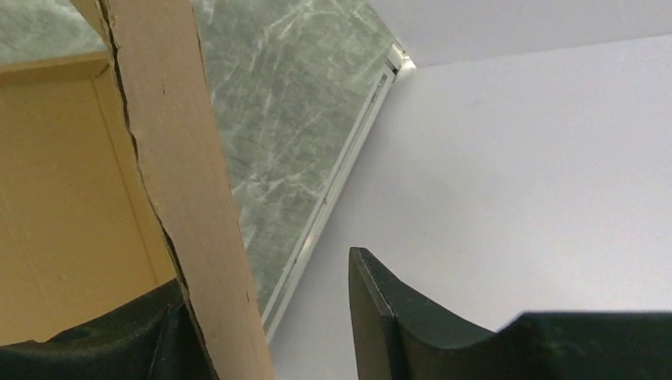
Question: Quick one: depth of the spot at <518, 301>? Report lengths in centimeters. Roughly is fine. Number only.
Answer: 37

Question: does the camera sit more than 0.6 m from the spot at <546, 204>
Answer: No

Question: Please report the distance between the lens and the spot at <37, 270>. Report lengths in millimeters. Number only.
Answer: 303

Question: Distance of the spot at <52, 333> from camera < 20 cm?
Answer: No

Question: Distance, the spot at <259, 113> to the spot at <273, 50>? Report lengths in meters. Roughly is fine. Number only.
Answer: 0.06

